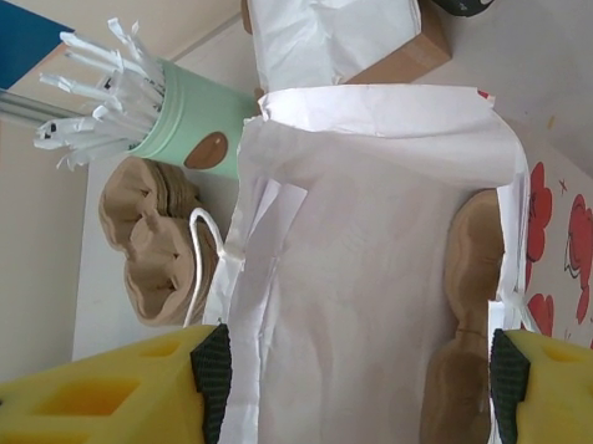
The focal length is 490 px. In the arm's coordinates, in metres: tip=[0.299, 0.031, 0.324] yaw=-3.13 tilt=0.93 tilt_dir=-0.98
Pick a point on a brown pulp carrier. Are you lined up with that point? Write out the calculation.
Brown pulp carrier: pixel (469, 374)
Spot straight below the gripper: (587, 325)
Offset right in the picture ≈ -0.099 m
Offset up in the picture ≈ -0.039 m
Picture right, in the arm's axes = (cos(yaw), sin(yaw)) = (cos(-3.13), sin(-3.13)) = (-1.000, -0.012)
Picture up, in the arm's axes = (-sin(yaw), cos(yaw)) = (0.012, -1.000)
Move = offset right × picture right + offset up × picture up = -0.099 × (-1.000, -0.012) + (-0.039) × (0.012, -1.000) = (0.099, 0.040) m
Goal = tip + move = (0.299, 0.031) + (0.099, 0.040) = (0.398, 0.071) m
Length of the move = √(0.099² + 0.040²) = 0.107 m
Lined up (within 0.02 m)? 0.107 ≥ 0.02, so no
